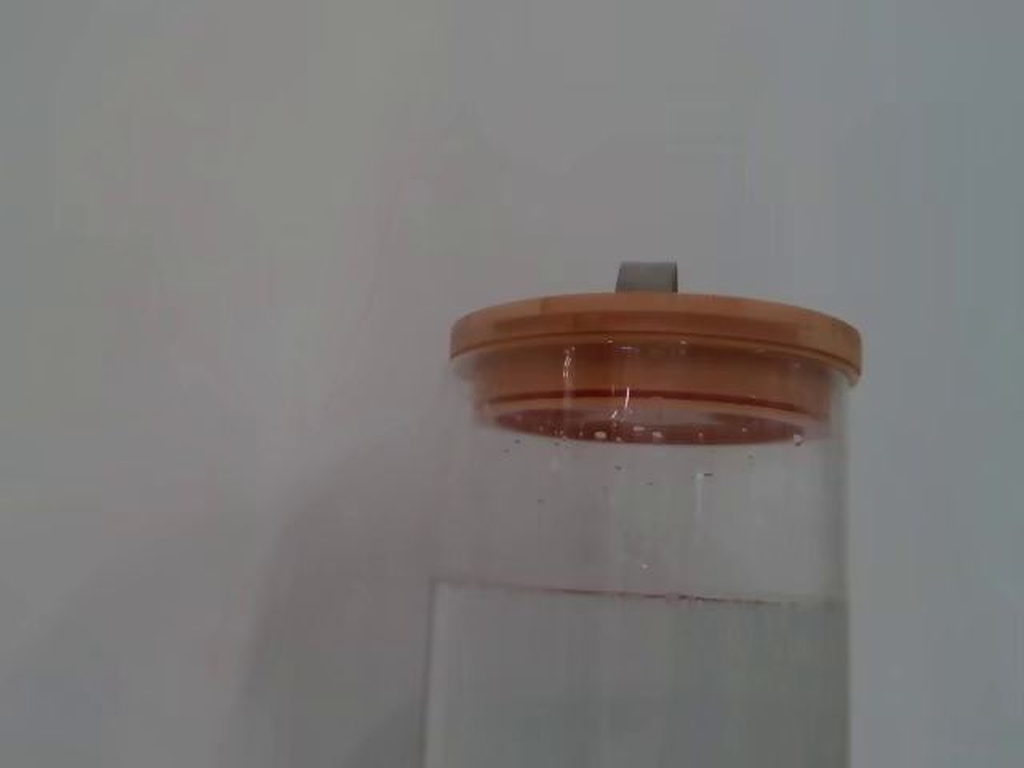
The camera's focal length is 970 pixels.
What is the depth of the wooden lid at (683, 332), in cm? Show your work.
Actual span ≈ 13.0 cm
Endpoints: (461, 318), (859, 344)
Apparent span = sqrt((859 - 461)^2 + (344 - 318)^2) = 399 px
Distance from the camera = focal length * actual span / apparent span = 970 * 13.0 / 399 = 31.6 cm
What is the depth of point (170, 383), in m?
0.42
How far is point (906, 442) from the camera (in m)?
0.48
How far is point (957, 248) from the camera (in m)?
0.51
